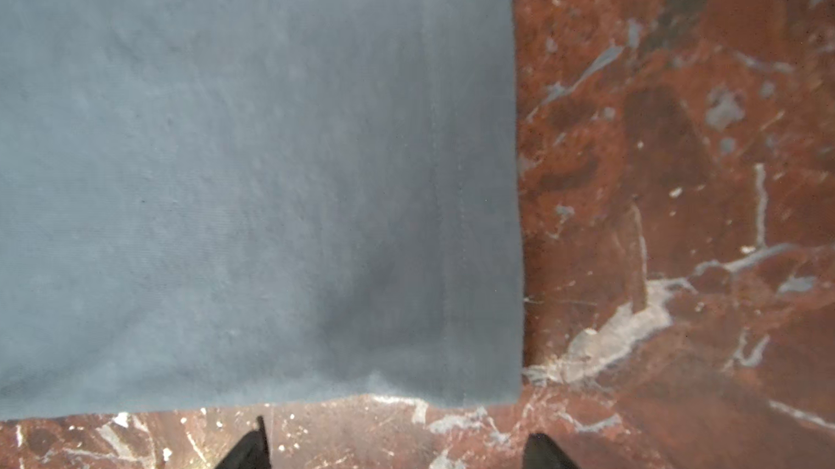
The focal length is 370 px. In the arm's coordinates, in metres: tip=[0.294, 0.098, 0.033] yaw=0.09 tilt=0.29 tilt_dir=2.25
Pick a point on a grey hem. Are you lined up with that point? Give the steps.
Grey hem: at (191, 163)
Spot straight below the gripper: (400, 388)
Gap right in the image ≈ -0.061 m
Gap up in the image ≈ 0.066 m
Image right, in the arm's axes = (cos(yaw), sin(yaw)) = (cos(0.09), sin(0.09)) = (0.996, 0.090)
Image up, in the arm's axes = (-sin(yaw), cos(yaw)) = (-0.090, 0.996)
Move = gap right × image right + gap up × image up = -0.061 × (0.996, 0.090) + 0.066 × (-0.090, 0.996) = (-0.067, 0.060) m
Goal = tip + move = (0.294, 0.098) + (-0.067, 0.060) = (0.227, 0.158) m
Distance to move = √((-0.067)² + 0.060²) = 0.090 m
Lined up (within 0.02 m)? 0.090 ≥ 0.02, so no
